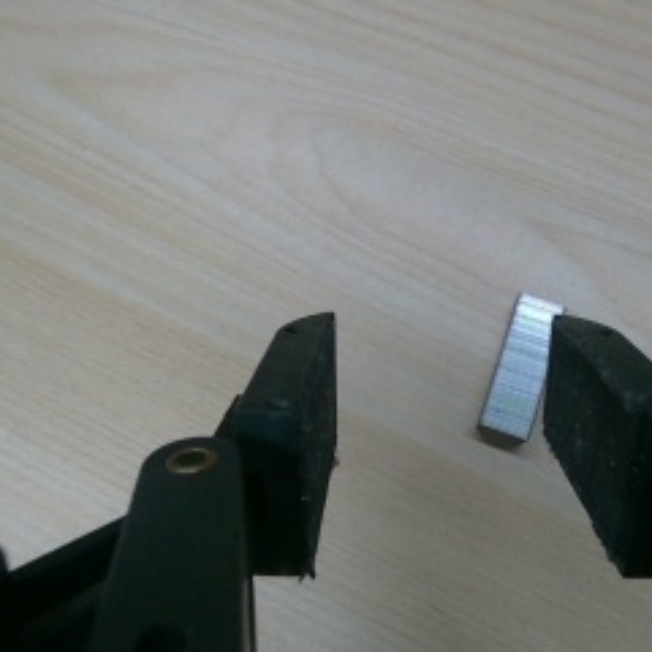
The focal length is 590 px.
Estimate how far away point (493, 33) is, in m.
0.184
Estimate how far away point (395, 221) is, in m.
0.168
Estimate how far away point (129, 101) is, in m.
0.183
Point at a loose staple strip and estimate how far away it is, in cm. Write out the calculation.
Position in the image: (517, 368)
Edge pixels: (503, 432), (543, 299)
Apparent size = √((543 − 503)² + (432 − 299)²) = 139 px
Actual size ≈ 3.6 cm
Distance = focal length × actual size / apparent size = 590 × 3.6 / 139 = 15.3 cm
